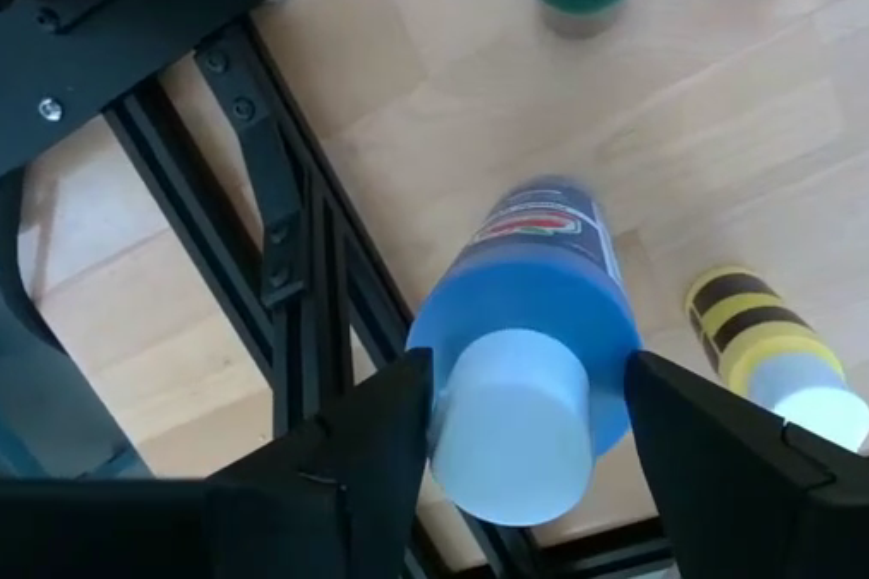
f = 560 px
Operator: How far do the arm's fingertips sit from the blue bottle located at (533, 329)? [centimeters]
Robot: 0.9
